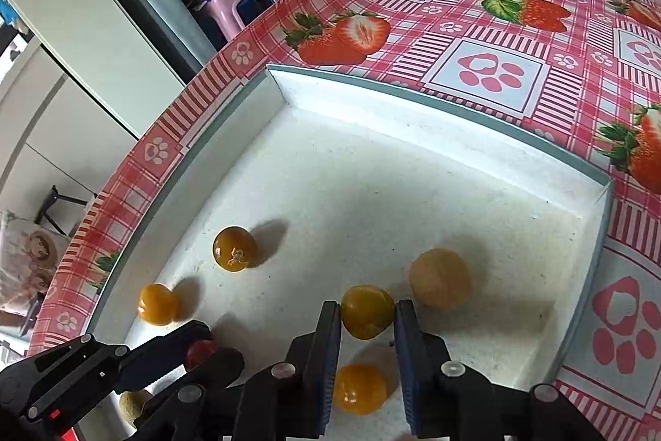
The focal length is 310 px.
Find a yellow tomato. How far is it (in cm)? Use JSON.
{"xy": [368, 308], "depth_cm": 11.7}
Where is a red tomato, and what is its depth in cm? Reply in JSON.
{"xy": [200, 350], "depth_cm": 13.1}
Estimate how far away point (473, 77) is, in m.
0.18
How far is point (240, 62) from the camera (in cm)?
19.2
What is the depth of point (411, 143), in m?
0.16
